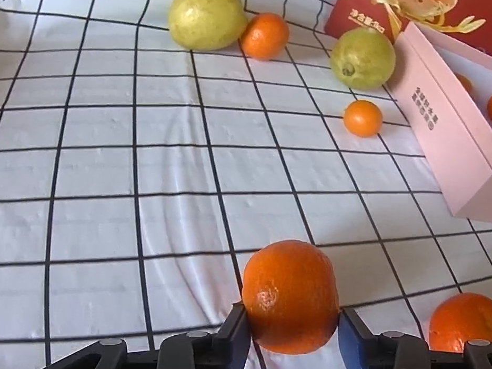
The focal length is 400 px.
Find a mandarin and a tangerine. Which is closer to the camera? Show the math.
Mandarin: at (264, 37), depth ≈ 29.8 cm
Tangerine: at (291, 303), depth ≈ 13.2 cm
Compare the depths: 13.2 < 29.8
Closer: tangerine
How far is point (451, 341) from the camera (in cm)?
18.1
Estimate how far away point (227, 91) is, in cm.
28.1
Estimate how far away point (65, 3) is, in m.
0.248
